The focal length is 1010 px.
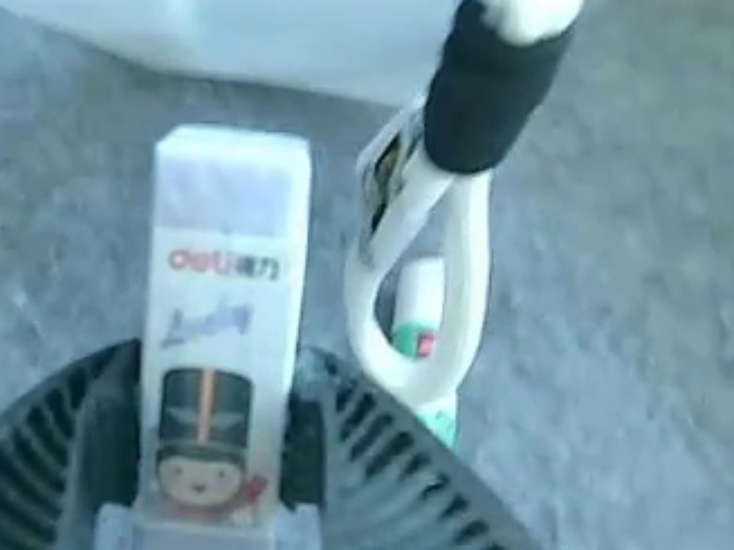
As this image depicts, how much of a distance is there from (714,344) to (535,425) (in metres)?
0.07

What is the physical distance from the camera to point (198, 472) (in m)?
0.12

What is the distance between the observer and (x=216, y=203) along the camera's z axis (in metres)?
0.11

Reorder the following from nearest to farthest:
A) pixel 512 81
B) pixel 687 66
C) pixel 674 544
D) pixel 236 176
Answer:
pixel 236 176 < pixel 512 81 < pixel 674 544 < pixel 687 66

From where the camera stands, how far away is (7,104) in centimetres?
31.5

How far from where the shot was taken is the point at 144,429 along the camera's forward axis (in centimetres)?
12.2

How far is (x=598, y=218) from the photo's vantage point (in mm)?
344

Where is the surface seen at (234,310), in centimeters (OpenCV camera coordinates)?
(-1.5, 0.4, 11.7)

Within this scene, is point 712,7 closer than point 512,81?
No

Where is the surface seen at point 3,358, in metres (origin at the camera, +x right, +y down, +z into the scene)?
(-0.100, 0.023, 0.273)

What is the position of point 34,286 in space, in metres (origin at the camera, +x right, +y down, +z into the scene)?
(-0.096, 0.004, 0.286)

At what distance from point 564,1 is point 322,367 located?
0.06m

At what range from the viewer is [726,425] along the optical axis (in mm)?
315

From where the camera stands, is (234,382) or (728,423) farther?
(728,423)

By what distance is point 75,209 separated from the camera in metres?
0.30

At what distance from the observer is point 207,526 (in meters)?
0.13

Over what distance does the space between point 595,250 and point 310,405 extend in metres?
0.23

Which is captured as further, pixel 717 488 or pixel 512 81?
pixel 717 488

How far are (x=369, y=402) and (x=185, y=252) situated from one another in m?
0.03

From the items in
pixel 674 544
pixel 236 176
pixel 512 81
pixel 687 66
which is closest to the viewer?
pixel 236 176

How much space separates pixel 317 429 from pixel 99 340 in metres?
0.18

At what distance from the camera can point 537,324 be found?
0.32m

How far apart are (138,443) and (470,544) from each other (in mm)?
45
